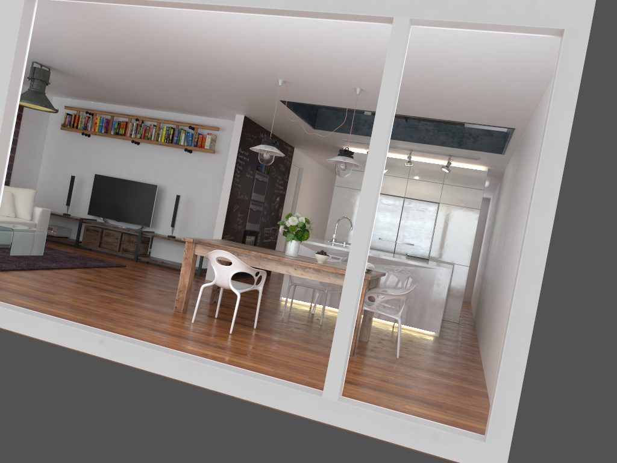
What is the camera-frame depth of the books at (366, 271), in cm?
514.6
